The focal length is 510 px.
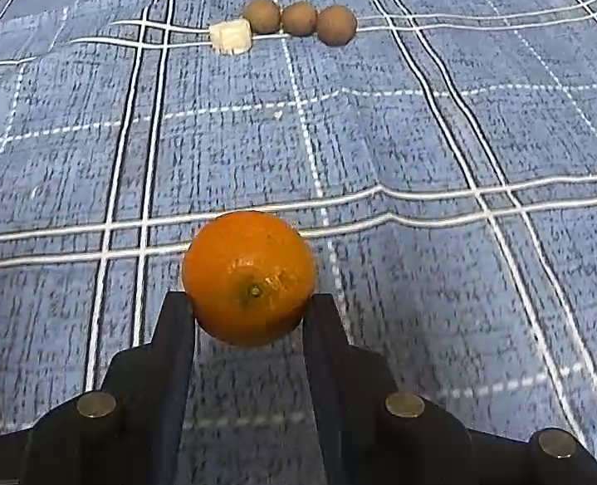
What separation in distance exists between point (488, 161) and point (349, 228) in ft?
0.257

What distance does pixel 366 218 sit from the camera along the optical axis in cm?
20.0

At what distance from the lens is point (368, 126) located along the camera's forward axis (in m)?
0.236

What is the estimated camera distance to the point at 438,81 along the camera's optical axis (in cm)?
25.9

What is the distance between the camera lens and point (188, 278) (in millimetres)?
118

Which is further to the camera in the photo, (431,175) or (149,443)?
(431,175)

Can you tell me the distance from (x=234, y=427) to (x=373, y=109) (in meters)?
0.164

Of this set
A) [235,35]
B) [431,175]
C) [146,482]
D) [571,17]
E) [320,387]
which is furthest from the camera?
[571,17]

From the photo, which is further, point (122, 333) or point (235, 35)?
point (235, 35)

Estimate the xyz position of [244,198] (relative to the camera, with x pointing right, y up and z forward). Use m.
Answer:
(-0.022, 0.018, 0.209)

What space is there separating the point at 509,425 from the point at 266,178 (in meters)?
0.137

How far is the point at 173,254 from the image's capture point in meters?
0.191

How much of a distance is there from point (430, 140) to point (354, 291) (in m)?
0.092

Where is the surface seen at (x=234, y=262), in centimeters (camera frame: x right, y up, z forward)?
(-1.4, -0.4, 11.3)

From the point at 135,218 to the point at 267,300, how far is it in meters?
0.111

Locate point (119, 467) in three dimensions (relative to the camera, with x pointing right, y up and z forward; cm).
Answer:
(-2.5, -3.4, 6.7)

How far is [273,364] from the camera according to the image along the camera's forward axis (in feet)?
0.536

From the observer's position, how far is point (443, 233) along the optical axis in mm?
196

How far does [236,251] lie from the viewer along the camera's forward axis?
0.374 ft

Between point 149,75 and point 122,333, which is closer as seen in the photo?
point 122,333

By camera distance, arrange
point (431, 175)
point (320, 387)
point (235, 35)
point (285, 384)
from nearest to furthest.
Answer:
point (320, 387)
point (285, 384)
point (431, 175)
point (235, 35)

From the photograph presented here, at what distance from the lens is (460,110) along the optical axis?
0.804ft

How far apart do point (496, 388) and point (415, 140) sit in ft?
0.402
